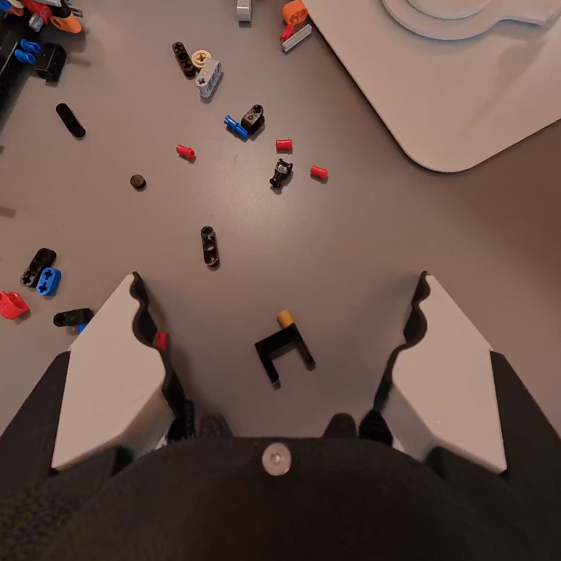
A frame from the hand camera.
Input: Is the surface at (297, 484) or the short black beam at (210, 246) the nearer one?
Output: Should be the surface at (297, 484).
Input: Of the two, the yellow pin at (285, 319) and the surface at (19, 102), which is closest to the camera?
Output: The yellow pin at (285, 319) is the nearer one.
Input: From where this photo was taken, how far away is the surface at (250, 281) in mm? Roughly is fine.
Output: I'd estimate 141 mm.
